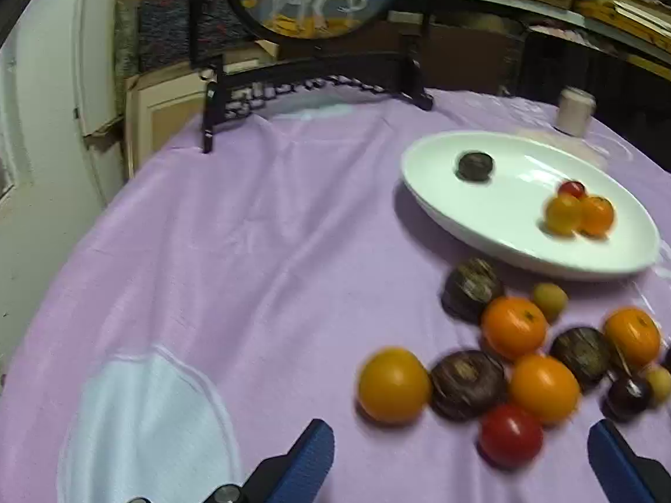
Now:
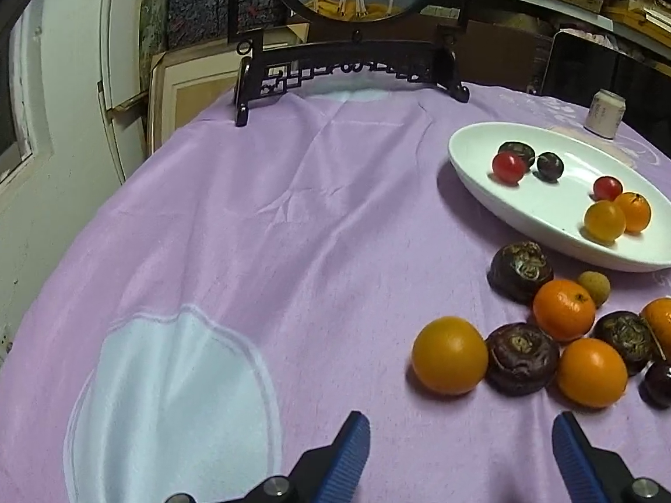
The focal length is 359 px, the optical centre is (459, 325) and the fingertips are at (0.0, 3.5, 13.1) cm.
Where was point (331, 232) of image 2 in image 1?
[286, 263]
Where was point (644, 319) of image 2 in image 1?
[603, 331]
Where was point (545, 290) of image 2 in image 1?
[493, 310]
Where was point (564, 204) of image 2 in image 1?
[522, 216]
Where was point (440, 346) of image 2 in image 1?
[381, 378]
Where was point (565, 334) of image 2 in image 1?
[515, 355]
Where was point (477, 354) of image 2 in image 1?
[418, 384]
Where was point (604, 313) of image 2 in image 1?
[560, 328]
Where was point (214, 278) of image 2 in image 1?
[179, 316]
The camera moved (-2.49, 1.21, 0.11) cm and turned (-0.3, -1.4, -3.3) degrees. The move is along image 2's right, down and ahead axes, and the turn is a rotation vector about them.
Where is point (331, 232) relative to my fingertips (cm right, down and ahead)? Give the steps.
In image 1: (286, 263)
Lens distortion: too large to triangulate
Estimated depth ≈ 22.3 cm
Right of the camera ≈ -8.5 cm
Down from the camera ≈ -6.2 cm
From the fingertips = (right, down, depth) - fingertips = (-8.5, -6.2, 22.3) - (0.0, 3.5, 13.1) = (-8.5, -9.7, 9.2) cm
Between the fingers? no
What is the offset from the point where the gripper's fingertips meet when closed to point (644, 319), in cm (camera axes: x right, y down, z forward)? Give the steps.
In image 1: (603, 331)
Lens distortion: too large to triangulate
Estimated depth ≈ 21.1 cm
Right of the camera ≈ 12.0 cm
Down from the camera ≈ -0.4 cm
From the fingertips = (right, down, depth) - fingertips = (12.0, -0.4, 21.1) - (0.0, 3.5, 13.1) = (12.0, -3.9, 8.0) cm
Between the fingers? no
